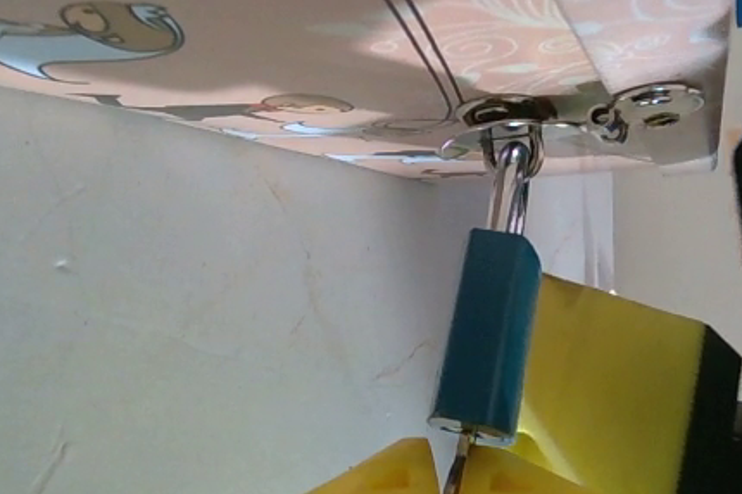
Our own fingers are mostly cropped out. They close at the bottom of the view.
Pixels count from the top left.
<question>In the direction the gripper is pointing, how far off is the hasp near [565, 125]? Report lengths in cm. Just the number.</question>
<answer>4.7</answer>
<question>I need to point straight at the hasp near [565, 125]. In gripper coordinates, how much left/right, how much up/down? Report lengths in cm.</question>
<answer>2.0 right and 3.7 up</answer>
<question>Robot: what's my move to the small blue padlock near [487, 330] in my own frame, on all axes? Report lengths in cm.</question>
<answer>0.4 right, 2.1 up and 0.6 forward</answer>
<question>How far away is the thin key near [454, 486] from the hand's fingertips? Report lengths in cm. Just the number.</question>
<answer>1.6</answer>
